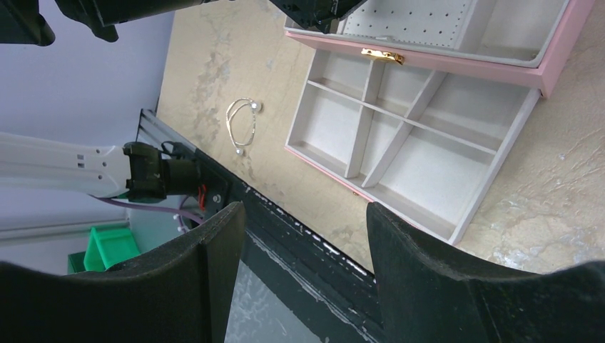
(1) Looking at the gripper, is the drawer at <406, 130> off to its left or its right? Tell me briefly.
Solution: In this image, the drawer at <406, 130> sits on the gripper's right.
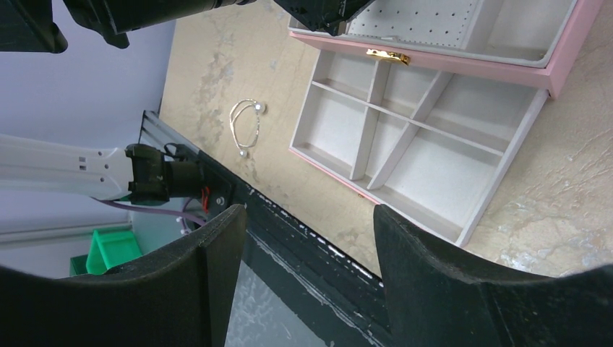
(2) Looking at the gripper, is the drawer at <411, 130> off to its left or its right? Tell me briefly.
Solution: In this image, the drawer at <411, 130> sits on the gripper's right.
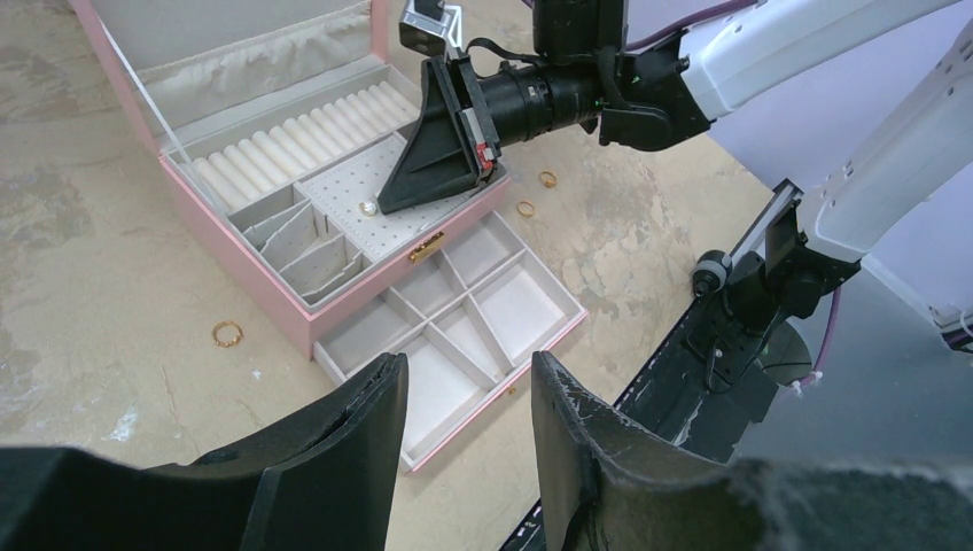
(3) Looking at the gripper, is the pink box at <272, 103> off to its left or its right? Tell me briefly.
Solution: In this image, the pink box at <272, 103> sits on the gripper's left.
